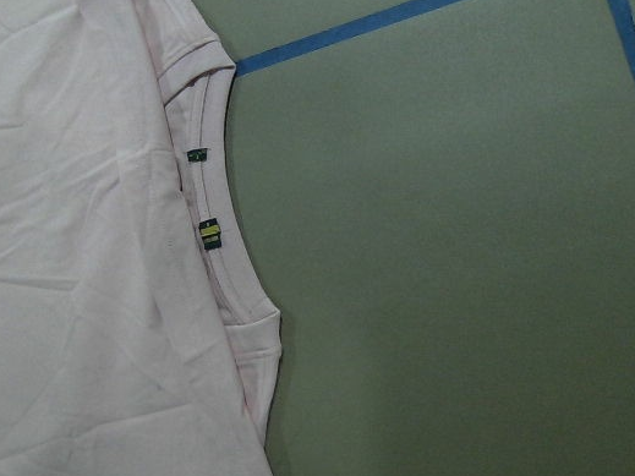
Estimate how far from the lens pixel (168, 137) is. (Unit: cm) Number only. 35.1
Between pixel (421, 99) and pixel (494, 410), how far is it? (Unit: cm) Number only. 17.2
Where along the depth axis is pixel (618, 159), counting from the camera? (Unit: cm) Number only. 28.7
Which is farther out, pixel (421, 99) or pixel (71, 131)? pixel (71, 131)
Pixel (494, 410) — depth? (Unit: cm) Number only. 29.3
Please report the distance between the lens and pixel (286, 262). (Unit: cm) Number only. 32.8
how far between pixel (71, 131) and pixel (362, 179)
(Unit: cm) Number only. 19.6
